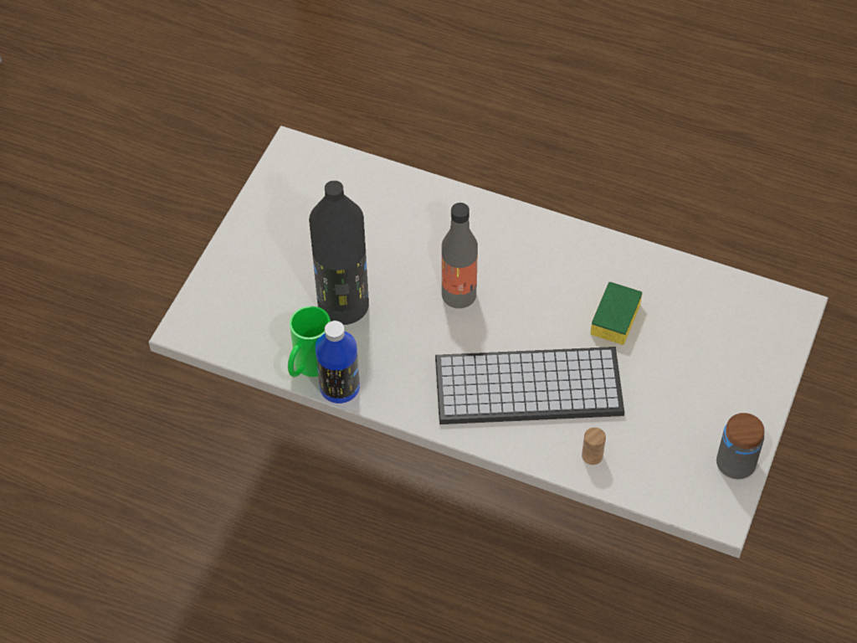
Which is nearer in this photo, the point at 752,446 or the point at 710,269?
the point at 752,446

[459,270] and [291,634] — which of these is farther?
[291,634]

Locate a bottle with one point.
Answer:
(337, 364)

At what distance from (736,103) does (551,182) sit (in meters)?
0.520

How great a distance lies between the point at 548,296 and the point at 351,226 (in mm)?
411

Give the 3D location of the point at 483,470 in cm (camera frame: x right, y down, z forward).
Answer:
(11.4, 31.2, 356.0)

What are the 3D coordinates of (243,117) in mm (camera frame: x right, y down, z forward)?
(-447, -493, 4127)

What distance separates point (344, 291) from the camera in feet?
9.196

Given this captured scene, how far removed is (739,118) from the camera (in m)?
4.115

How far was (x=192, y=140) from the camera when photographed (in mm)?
4087

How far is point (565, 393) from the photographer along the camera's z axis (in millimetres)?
2779

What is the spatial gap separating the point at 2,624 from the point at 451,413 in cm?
116.0

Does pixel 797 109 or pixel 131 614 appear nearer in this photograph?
pixel 131 614

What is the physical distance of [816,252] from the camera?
12.735ft

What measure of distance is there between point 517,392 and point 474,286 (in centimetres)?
20.5

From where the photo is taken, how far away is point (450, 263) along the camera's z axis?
2.800 metres

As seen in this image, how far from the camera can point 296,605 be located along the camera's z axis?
133.35 inches

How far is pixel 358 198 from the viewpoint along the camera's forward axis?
3.037 meters
